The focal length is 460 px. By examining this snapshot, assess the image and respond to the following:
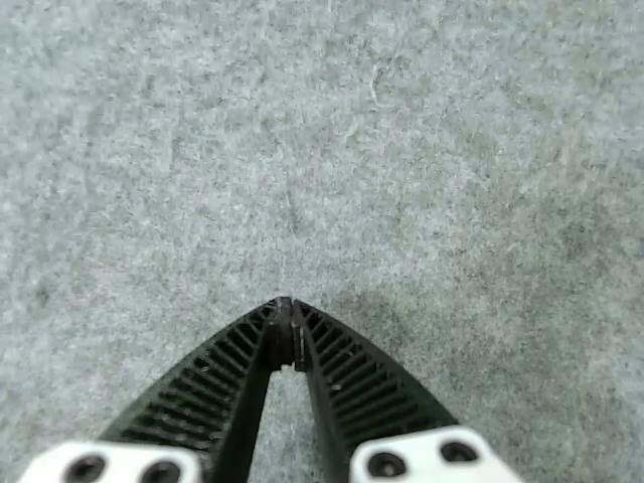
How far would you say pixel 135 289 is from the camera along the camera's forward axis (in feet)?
0.525

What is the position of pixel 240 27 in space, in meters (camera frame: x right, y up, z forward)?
(-0.030, 0.088, 0.193)

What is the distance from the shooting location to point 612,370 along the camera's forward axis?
139mm

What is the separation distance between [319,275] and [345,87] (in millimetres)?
77

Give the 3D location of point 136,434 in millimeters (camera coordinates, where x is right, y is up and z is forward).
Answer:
(-31, -35, 82)

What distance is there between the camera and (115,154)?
0.582ft

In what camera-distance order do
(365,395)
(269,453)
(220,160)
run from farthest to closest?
1. (220,160)
2. (269,453)
3. (365,395)

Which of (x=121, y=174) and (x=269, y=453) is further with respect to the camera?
(x=121, y=174)

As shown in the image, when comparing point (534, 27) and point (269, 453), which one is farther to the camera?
point (534, 27)

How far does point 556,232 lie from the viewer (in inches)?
6.06

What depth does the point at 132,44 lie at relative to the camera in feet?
0.635

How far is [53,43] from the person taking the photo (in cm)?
19.6

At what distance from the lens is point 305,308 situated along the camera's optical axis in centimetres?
12.5

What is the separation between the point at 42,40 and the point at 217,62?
0.257 ft

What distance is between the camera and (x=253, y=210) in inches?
6.53

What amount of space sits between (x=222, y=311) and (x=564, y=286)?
0.366ft

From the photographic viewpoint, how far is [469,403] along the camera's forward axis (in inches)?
5.48

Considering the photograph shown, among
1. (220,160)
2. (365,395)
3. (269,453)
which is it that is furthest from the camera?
(220,160)

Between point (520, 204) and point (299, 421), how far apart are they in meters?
0.103

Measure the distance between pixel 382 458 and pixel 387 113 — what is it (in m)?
0.132

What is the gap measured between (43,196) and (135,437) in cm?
12.6

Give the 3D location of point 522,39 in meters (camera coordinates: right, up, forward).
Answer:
(0.083, 0.078, 0.182)

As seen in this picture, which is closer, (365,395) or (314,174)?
(365,395)
